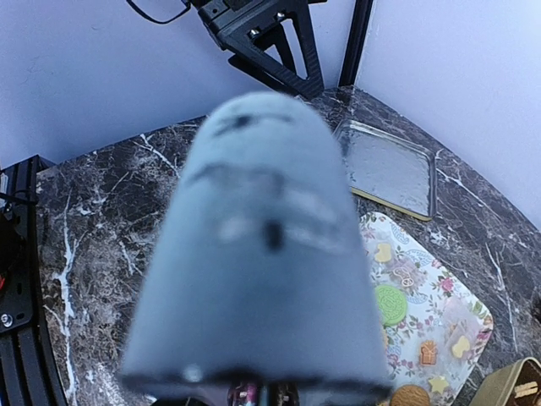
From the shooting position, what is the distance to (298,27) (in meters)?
0.17

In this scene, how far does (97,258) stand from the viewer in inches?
11.02

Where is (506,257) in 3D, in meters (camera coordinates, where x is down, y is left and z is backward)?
(0.080, -0.364, -0.321)

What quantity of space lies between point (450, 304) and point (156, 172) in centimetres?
40.9

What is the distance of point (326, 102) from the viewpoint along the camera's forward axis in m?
0.56

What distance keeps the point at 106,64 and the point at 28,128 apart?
6.67 inches

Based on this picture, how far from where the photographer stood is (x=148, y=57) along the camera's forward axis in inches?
15.99

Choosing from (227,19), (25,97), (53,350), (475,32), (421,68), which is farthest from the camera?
(421,68)

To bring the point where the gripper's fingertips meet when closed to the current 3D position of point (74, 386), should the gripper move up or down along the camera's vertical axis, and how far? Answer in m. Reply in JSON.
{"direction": "down", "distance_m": 0.111}

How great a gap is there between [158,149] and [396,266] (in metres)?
0.36

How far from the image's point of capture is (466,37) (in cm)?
39.6

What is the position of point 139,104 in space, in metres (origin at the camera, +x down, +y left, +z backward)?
(-0.172, 0.215, -0.452)

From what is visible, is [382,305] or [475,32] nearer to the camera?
[382,305]

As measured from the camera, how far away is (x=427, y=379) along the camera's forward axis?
210 millimetres

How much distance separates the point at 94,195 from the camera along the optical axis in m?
0.34

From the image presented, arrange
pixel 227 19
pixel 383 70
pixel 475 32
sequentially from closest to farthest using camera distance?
pixel 227 19
pixel 475 32
pixel 383 70

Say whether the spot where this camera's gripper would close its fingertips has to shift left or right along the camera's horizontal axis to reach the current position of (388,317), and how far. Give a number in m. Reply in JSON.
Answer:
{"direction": "right", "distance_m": 0.121}

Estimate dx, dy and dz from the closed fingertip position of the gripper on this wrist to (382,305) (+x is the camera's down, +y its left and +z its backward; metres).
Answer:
(0.049, -0.118, -0.164)

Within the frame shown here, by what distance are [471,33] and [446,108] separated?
0.558 ft

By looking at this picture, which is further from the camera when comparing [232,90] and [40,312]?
[232,90]

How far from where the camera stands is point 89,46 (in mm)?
339

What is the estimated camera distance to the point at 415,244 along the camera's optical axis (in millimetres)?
312

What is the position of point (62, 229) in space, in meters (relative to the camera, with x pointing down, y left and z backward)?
(0.032, 0.247, -0.299)

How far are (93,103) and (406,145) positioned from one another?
548 millimetres

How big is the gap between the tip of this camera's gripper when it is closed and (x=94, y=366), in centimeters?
21.0

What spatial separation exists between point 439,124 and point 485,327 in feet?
1.46

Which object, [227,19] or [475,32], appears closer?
[227,19]
